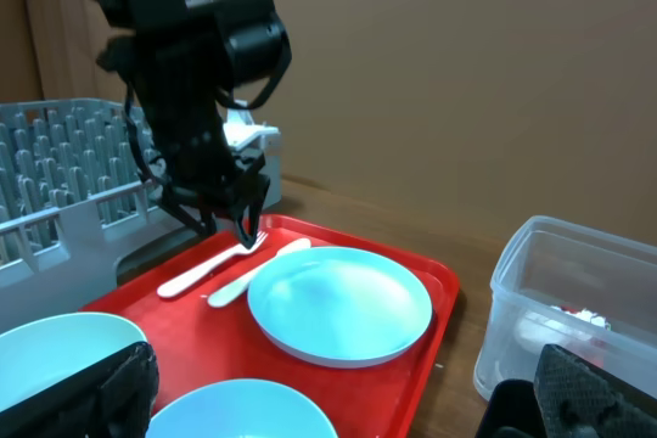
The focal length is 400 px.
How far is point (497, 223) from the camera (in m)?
0.598
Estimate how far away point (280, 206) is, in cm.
64.2
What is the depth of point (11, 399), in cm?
27.3
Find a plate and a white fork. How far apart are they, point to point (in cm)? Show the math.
Plate: at (338, 302), depth ~ 41.5 cm
White fork: at (170, 290), depth ~ 40.4 cm
Gap across the image ~ 17.3 cm
Depth gap = 41.5 - 40.4 = 1.1 cm
Straight-line distance = sqrt(gap across the image**2 + depth gap**2) = sqrt(17.3**2 + 1.1**2) = 17.3 cm
